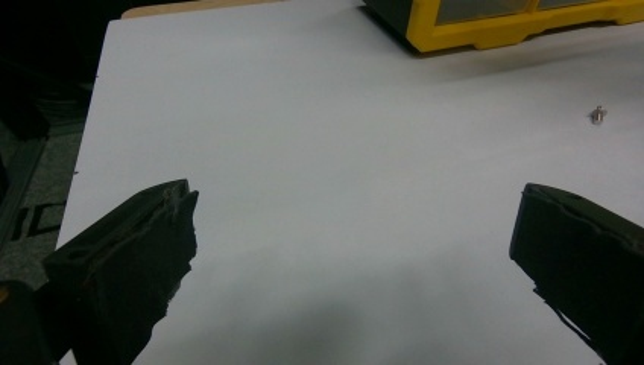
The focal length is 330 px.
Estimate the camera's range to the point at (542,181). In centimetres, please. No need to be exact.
That's 21 cm.
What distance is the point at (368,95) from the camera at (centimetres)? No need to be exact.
27 cm.
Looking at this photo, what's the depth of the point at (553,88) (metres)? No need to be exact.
Roughly 0.28 m.
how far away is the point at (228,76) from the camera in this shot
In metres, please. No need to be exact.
About 0.29 m.
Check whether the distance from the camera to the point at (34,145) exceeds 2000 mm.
No.
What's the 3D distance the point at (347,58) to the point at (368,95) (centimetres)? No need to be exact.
Roughly 6 cm.
